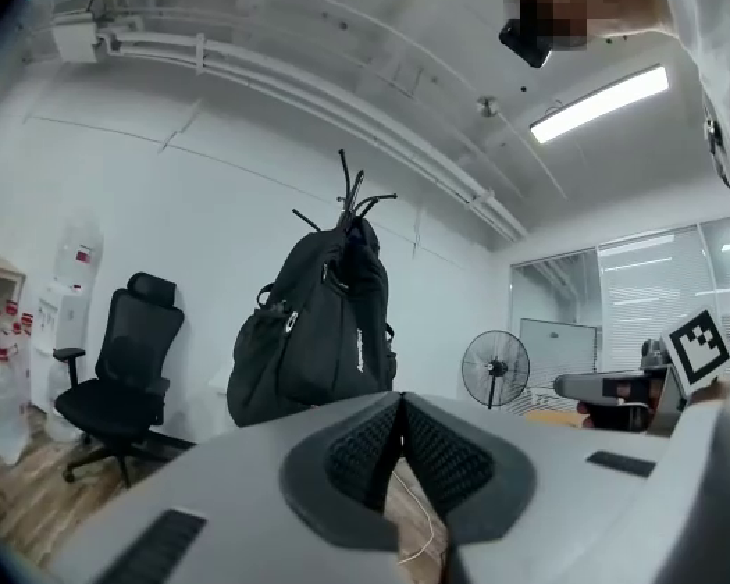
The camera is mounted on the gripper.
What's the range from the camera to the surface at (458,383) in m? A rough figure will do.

2.1

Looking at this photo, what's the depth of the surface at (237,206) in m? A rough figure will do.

1.5

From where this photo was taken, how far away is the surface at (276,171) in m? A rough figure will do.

1.6

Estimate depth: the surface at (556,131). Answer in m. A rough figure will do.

1.0

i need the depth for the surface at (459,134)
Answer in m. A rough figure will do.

1.7

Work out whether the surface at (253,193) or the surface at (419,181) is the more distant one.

surface at (419,181)

